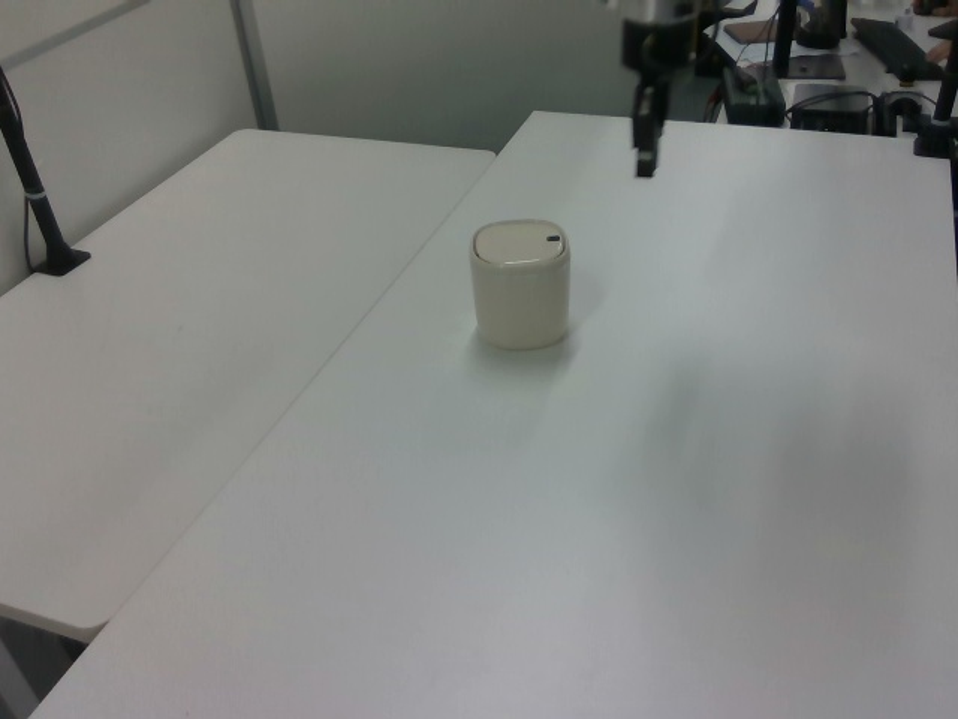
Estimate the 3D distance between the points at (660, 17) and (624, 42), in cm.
5.8
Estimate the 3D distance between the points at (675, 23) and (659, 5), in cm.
3.6
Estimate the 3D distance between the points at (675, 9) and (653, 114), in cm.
10.6
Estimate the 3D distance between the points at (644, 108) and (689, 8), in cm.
10.9
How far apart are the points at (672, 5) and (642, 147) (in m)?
0.16
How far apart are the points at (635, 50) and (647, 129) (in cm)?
8.4
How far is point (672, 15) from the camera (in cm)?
94.1
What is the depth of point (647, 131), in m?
1.00
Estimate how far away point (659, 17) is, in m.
0.94
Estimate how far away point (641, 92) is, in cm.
99.4
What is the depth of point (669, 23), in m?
0.96
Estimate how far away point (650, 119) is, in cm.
98.5
